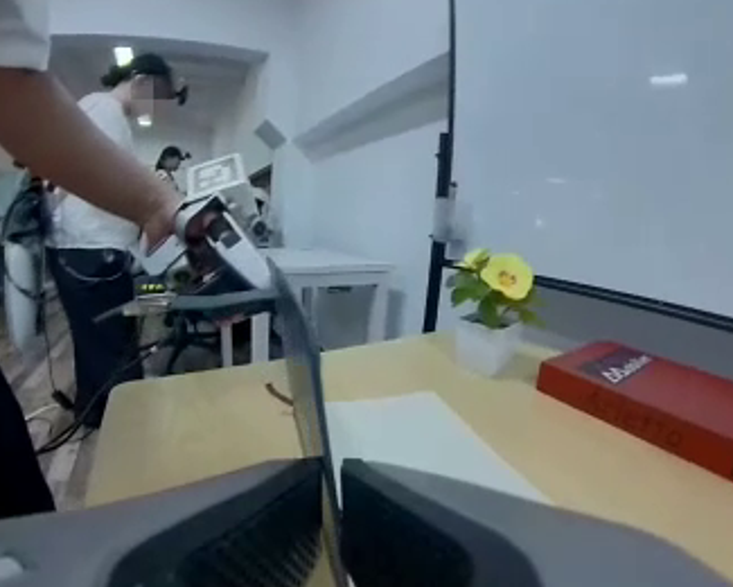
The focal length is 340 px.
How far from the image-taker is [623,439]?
0.28 metres

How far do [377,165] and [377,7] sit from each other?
0.75 metres

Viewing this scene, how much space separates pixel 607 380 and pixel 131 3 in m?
3.03

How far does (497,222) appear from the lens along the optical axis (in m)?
0.72

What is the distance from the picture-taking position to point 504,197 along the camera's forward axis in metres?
0.70

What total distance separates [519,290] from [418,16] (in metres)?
1.26

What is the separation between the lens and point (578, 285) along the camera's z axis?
1.880 ft

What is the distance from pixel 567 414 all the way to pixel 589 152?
45.6 centimetres

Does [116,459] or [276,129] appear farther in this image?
[276,129]

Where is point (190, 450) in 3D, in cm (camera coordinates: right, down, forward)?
(-14.6, 13.4, 25.3)

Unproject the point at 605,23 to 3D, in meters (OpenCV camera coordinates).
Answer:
(0.434, -0.467, 0.454)

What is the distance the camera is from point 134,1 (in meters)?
1.59

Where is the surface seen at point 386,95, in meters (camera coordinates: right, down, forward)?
(0.104, -0.877, 1.410)

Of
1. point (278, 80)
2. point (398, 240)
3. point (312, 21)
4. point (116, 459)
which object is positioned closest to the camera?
point (116, 459)

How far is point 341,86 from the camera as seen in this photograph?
1.62 metres

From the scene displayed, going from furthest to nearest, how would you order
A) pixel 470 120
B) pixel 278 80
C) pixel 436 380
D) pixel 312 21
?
pixel 278 80
pixel 312 21
pixel 470 120
pixel 436 380

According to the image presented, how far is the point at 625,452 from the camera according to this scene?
264 mm

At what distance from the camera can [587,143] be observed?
53.2 centimetres

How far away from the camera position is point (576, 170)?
21.96 inches

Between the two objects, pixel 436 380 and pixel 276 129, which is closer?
pixel 436 380

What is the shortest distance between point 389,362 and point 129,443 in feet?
1.08

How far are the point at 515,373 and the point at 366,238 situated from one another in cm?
138.4

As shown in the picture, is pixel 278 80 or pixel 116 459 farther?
pixel 278 80
